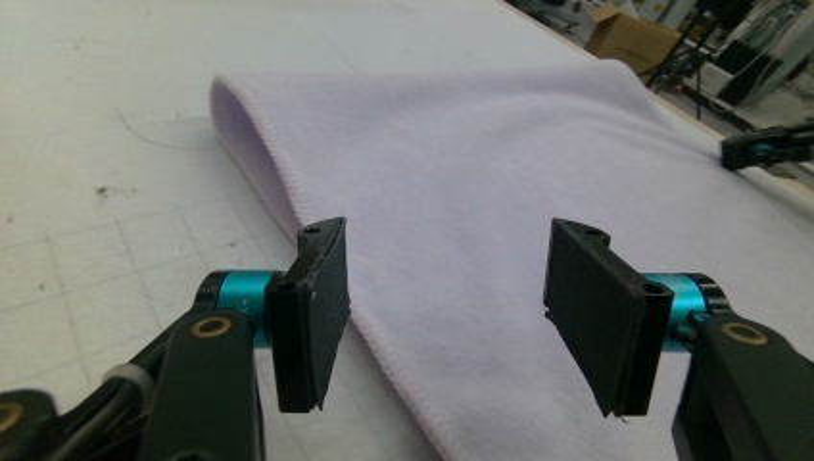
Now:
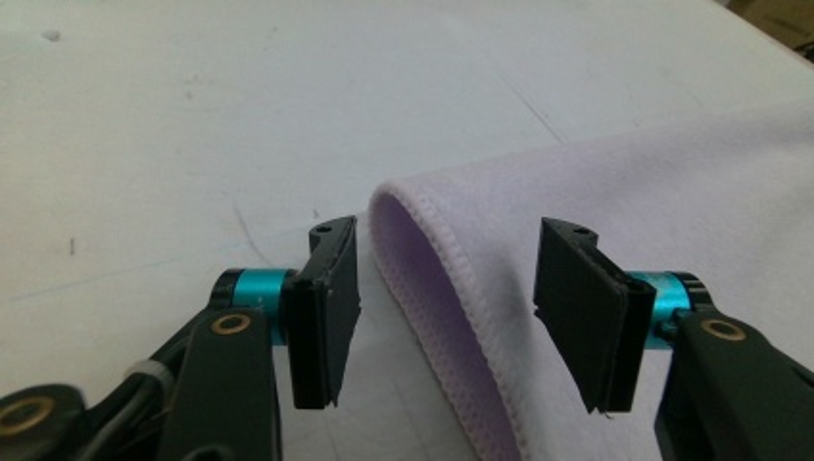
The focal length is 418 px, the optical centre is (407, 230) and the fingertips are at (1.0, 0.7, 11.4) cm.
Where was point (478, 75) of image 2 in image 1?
[315, 47]
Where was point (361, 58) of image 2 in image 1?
[220, 34]
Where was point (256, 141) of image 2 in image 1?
[132, 75]
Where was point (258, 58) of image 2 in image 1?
[134, 29]
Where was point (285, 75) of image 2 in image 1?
[156, 41]
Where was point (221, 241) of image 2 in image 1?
[103, 124]
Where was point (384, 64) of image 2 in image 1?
[239, 38]
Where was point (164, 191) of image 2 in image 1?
[58, 98]
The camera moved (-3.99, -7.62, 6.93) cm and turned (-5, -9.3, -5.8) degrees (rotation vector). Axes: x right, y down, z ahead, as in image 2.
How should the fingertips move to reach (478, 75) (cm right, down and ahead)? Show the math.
Match in image 1: (315, 47)
Lens distortion: small
Without the rotation = (315, 47) rotated by (5, 9.3, 5.8) degrees = (403, 0)
Disparity in x = 403 - 478 = -75 px
Pixels from centre = 403 - 407 = -4 px
Depth = (focal length × move right - pixels from centre × move ahead) / disparity = (418 × (-3.99) - (-4) × 6.93) / (-75) = (-1667.82 - (-27.72)) / (-75) = -1640.1 / (-75) = 21.9 cm
Right of the camera = (x - centre x) × depth / focal length = (478 - 407) × 21.9 / 418 = 3.7 cm
Down from the camera = (y - centre y) × depth / focal length = (75 - 230) × 21.9 / 418 = -8.1 cm
Offset = (right, down, depth) - fingertips = (3.7, -8.1, 21.9) - (1.0, 0.7, 11.4) = (2.7, -8.8, 10.5) cm
Would closing now pinch that exact spot? no
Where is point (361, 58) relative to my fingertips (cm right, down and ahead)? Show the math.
Match in image 1: (220, 34)
Lens distortion: small
Without the rotation = (220, 34) rotated by (5, 9.3, 5.8) degrees = (312, -15)
Disparity in y = -15 - 58 = -73 px
Pixels from centre = -15 - 230 = -245 px
Depth = (focal length × move down - pixels from centre × move ahead) / disparity = (418 × (-7.62) - (-245) × 6.93) / (-73) = (-3185.16 - (-1697.85)) / (-73) = -1487.31 / (-73) = 20.4 cm
Right of the camera = (x - centre x) × depth / focal length = (361 - 407) × 20.4 / 418 = -2.2 cm
Down from the camera = (y - centre y) × depth / focal length = (58 - 230) × 20.4 / 418 = -8.4 cm
Offset = (right, down, depth) - fingertips = (-2.2, -8.4, 20.4) - (1.0, 0.7, 11.4) = (-3.2, -9.1, 9.0) cm
Would closing now pinch that exact spot? no
